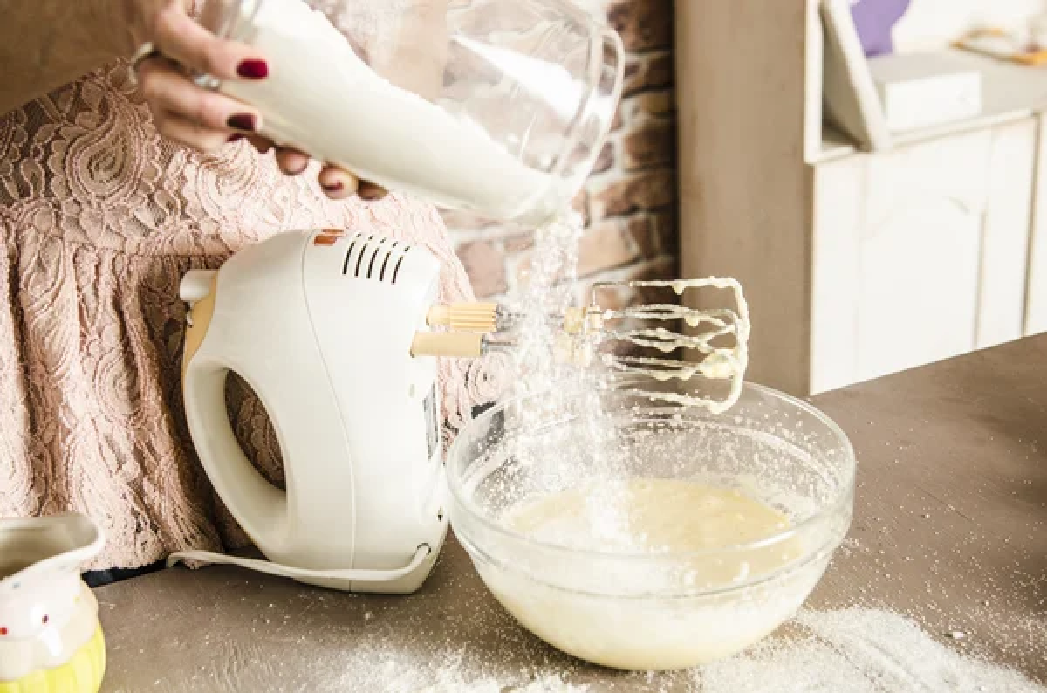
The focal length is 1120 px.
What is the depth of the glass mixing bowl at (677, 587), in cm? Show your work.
Opposite edges: (451, 524), (851, 524)
Real size ≈ 31.6 cm
Size in pixels = 851 − 451 = 400 px
Distance = focal length × real size ÷ size in pixels = 1120 × 31.6 ÷ 400 = 88.5 cm
